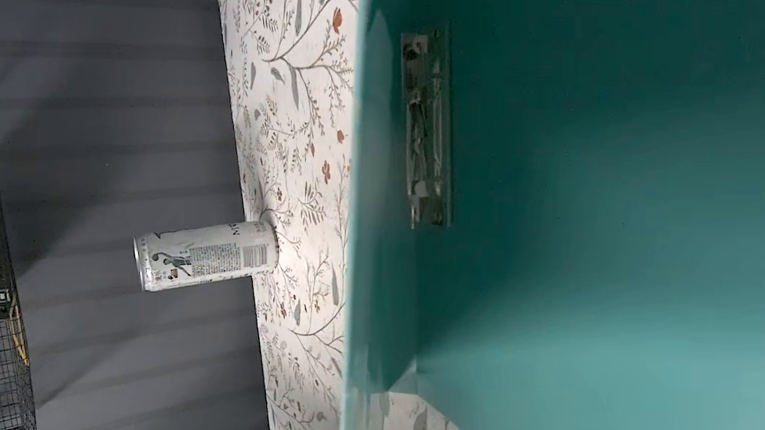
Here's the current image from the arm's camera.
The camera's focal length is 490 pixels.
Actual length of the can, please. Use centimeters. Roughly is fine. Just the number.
14
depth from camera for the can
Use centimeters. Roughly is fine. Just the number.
52
